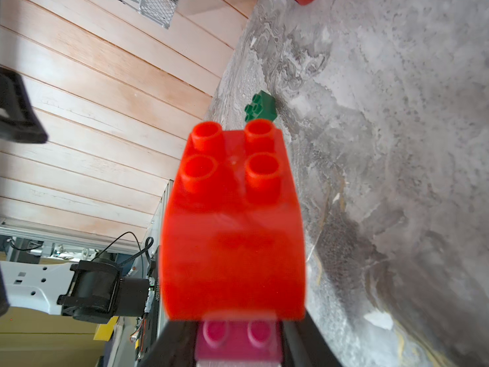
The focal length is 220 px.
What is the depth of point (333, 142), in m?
0.161
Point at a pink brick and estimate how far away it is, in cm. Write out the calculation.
Pixel: (238, 345)
Opposite edges: (196, 343), (281, 343)
Span in pixels = 281 - 196 = 85 px
Actual span: about 2.5 cm
Depth = focal length * actual span / span in pixels = 220 * 2.5 / 85 = 6.5 cm
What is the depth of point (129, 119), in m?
0.561
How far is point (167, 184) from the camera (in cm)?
68.1
